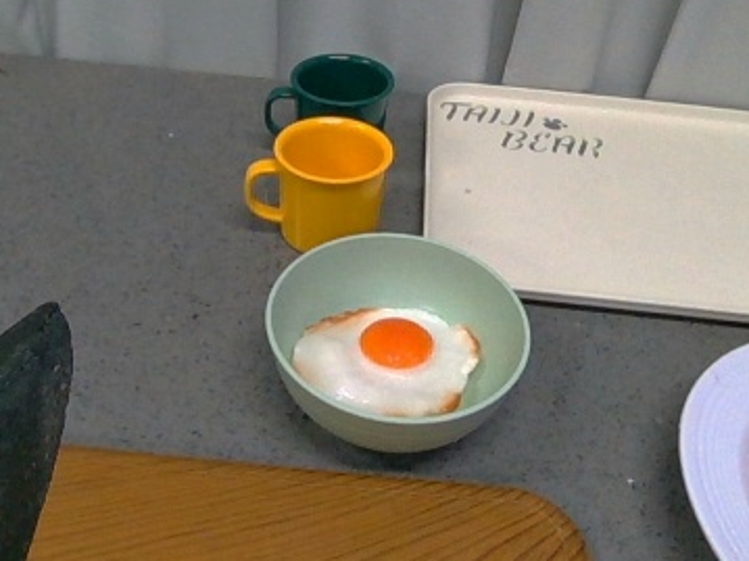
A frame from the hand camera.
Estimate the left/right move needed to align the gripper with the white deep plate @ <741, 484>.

Right by 0.181 m

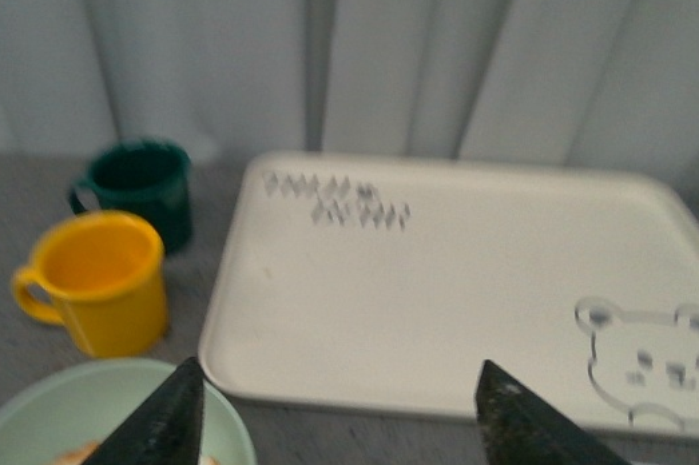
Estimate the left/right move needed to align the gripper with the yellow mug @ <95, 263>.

Left by 0.136 m

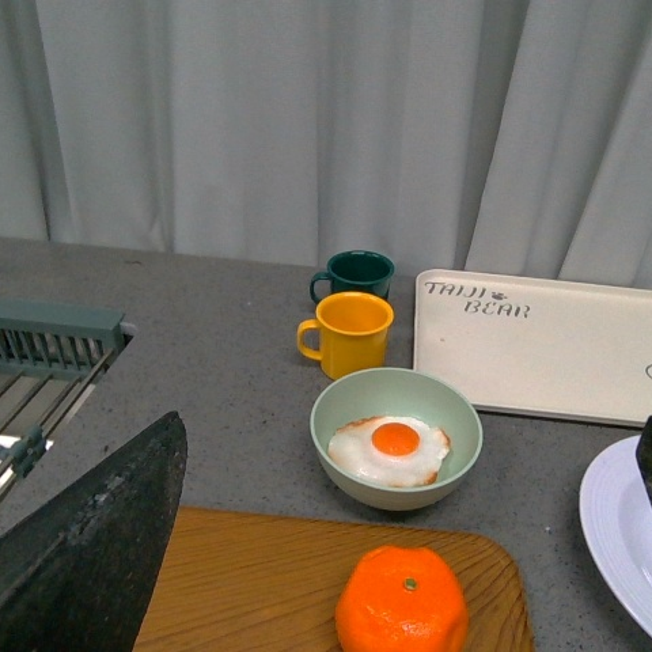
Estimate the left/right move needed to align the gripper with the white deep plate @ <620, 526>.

Right by 0.181 m

